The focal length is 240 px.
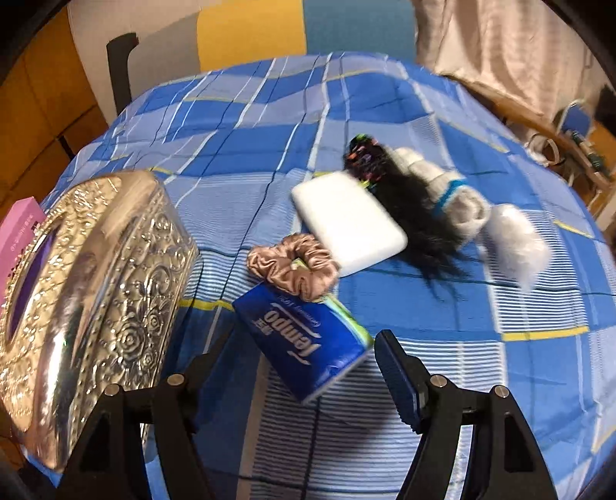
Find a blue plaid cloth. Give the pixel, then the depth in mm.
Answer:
[270, 115], 386 mm

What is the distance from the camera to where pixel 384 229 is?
0.544 ft

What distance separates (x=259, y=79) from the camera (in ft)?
1.55

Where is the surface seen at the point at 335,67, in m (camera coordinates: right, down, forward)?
(0.064, -0.443, 0.378)

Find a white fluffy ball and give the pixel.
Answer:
[516,246]

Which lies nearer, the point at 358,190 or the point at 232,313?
the point at 232,313

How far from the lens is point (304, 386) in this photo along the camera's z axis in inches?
4.37

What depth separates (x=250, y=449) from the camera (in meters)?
0.11

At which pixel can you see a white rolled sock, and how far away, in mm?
(443, 189), 155 mm

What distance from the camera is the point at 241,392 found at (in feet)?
0.42

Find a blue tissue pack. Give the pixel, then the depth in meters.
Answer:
[304, 342], 0.122 meters

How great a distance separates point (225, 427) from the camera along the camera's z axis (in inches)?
4.54

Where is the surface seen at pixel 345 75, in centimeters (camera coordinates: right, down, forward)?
(7.6, -38.1, 34.5)

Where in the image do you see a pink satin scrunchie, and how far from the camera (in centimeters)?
(293,265), 14.6 centimeters

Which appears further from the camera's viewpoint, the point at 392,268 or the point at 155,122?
the point at 155,122

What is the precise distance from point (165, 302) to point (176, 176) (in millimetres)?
200

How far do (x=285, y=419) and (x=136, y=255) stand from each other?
0.12m

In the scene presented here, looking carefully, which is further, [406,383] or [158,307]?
[158,307]

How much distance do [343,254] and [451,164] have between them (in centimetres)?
21.7

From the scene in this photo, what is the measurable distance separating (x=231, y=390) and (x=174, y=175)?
256 millimetres

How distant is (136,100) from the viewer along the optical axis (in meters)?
0.46

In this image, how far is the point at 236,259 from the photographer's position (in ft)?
0.59
